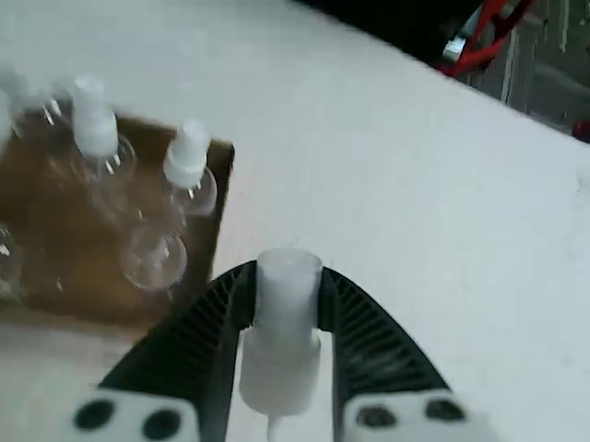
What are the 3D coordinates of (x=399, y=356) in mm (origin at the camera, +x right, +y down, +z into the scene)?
(22, 31, 94)

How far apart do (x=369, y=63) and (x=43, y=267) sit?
0.401 meters

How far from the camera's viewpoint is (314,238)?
0.401m

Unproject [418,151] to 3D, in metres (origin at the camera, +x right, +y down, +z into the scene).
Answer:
(0.130, -0.079, 0.468)

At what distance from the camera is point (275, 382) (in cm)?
14.0

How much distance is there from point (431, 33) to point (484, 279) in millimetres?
414

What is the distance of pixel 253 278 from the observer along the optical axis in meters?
0.136

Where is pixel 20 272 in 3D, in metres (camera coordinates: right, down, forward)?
(-0.223, 0.040, 0.329)

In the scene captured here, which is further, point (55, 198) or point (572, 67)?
point (572, 67)

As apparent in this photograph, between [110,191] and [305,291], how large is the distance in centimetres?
29.3

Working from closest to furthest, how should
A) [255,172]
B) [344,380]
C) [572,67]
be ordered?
[344,380], [255,172], [572,67]

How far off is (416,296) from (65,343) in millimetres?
303

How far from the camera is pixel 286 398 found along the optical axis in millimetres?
140

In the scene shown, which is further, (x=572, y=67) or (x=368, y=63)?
(x=572, y=67)

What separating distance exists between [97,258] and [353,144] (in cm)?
27.4

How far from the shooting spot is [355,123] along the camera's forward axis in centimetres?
46.2

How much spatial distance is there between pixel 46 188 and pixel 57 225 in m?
0.037

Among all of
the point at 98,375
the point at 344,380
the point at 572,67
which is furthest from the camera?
the point at 572,67

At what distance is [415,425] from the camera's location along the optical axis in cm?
7.4

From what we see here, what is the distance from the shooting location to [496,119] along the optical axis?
513 millimetres

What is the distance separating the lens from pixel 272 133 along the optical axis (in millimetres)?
434

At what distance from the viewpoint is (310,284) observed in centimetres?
13.3

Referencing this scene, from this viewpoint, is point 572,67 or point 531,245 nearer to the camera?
point 531,245
